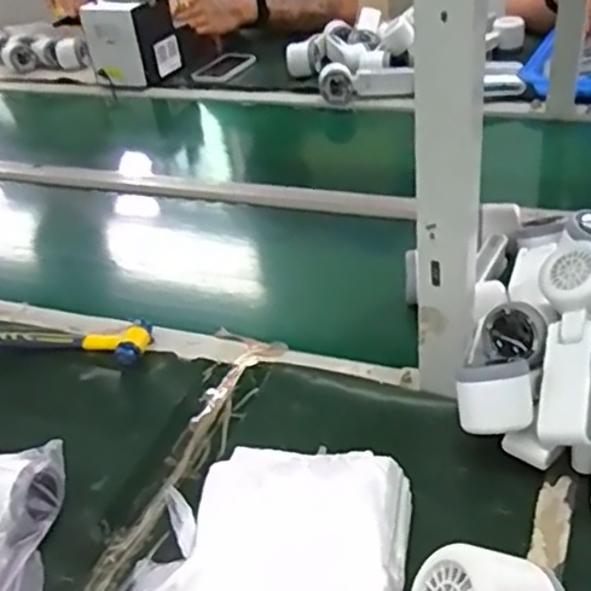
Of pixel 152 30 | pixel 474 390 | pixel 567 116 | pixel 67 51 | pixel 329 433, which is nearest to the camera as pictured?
pixel 474 390

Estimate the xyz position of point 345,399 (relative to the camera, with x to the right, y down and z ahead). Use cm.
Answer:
(4.5, 9.5, 64.3)

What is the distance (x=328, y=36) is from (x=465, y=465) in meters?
1.088

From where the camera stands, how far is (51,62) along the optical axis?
164.2 centimetres

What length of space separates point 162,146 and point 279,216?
920 millimetres

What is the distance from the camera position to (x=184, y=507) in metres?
0.516

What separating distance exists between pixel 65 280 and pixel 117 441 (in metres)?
1.739

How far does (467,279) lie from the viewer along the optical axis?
0.600 m

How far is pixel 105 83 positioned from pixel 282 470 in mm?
1131

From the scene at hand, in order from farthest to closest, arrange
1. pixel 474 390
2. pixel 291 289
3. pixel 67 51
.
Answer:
pixel 291 289
pixel 67 51
pixel 474 390

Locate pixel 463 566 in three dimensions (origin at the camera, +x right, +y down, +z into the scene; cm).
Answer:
(7.6, 12.2, 31.0)

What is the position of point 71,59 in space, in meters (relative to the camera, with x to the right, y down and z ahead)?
(-0.480, -0.502, 1.631)

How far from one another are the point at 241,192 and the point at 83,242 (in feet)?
4.241

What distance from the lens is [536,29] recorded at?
1390 millimetres

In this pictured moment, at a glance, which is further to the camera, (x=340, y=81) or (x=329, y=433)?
(x=340, y=81)

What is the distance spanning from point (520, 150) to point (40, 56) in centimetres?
105.2

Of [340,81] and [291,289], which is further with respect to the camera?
[291,289]

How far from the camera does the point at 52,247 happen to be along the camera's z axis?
7.371 feet

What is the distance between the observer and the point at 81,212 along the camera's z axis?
2.220m

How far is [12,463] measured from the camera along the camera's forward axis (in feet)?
1.928

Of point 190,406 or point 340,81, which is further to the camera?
point 340,81

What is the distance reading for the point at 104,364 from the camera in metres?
0.763

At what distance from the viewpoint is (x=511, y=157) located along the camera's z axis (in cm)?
120.1
